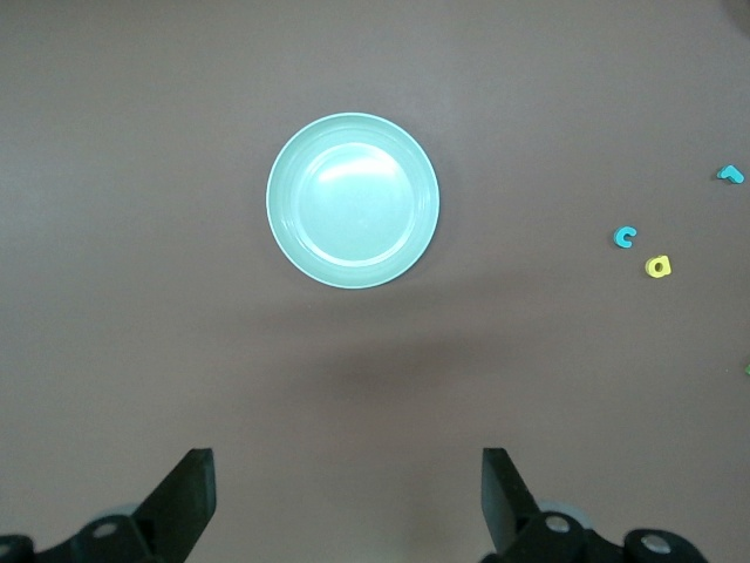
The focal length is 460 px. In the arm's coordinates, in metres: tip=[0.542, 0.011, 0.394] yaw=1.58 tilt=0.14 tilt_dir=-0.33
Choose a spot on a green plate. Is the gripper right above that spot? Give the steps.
Green plate: pixel (353, 198)
Where the gripper would land: (384, 267)
Gap right in the image ~ -0.035 m
Gap up in the image ~ 0.080 m
Image right, in the arm's axes = (cos(yaw), sin(yaw)) = (cos(1.58), sin(1.58)) = (-0.009, 1.000)
Image up, in the arm's axes = (-sin(yaw), cos(yaw)) = (-1.000, -0.009)
Move = gap right * image right + gap up * image up = -0.035 * (-0.009, 1.000) + 0.080 * (-1.000, -0.009) = (-0.080, -0.036) m
New position = tip + move = (0.542, 0.011) + (-0.080, -0.036) = (0.462, -0.025) m
Distance to move = sqrt((-0.080)**2 + (-0.036)**2) = 0.088 m
Lined up (within 0.02 m)? 0.088 >= 0.02, so no
